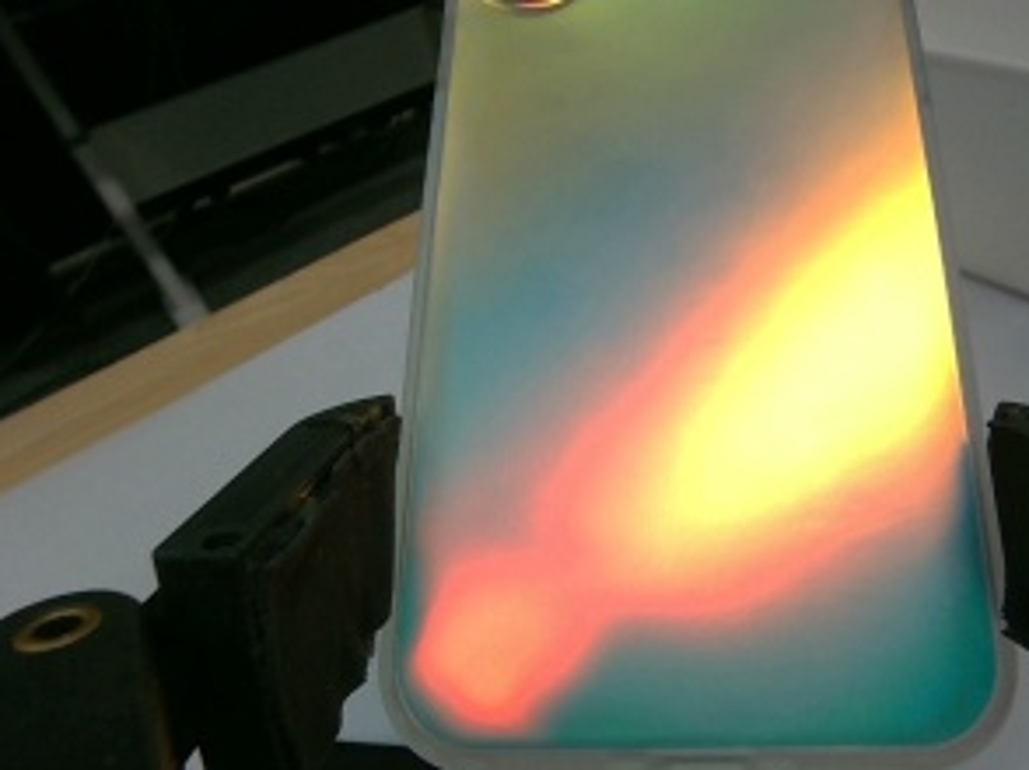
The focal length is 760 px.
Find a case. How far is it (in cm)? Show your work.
Location: (701, 383)
Opposite edges: (411, 376), (967, 376)
Size in pixels = 967 − 411 = 556 px
Actual size ≈ 7.8 cm
Depth = focal length × actual size ÷ size in pixels = 760 × 7.8 ÷ 556 = 10.7 cm
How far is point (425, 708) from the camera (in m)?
0.096
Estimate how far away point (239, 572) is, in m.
0.064
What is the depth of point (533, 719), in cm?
9.5
